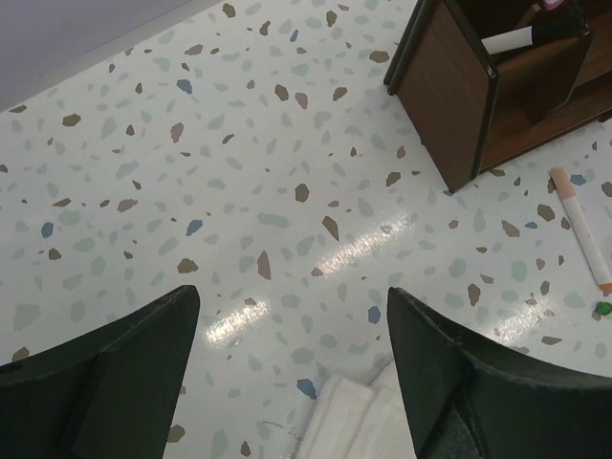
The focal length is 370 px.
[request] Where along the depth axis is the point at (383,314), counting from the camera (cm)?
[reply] 34.5 cm
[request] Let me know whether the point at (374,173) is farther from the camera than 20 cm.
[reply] Yes
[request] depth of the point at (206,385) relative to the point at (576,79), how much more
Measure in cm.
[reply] 5.3 cm
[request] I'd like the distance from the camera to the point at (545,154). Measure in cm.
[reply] 37.5 cm
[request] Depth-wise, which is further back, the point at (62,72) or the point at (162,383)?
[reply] The point at (62,72)
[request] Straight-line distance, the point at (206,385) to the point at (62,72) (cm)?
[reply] 36.8 cm
